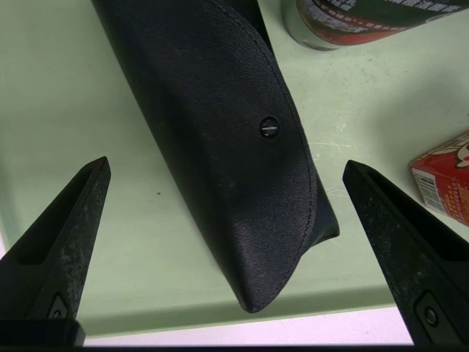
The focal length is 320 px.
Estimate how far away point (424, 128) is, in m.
0.181
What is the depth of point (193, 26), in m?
0.129
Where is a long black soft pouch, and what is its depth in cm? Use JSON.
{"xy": [226, 147], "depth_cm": 14.1}
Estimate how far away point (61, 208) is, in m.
0.091
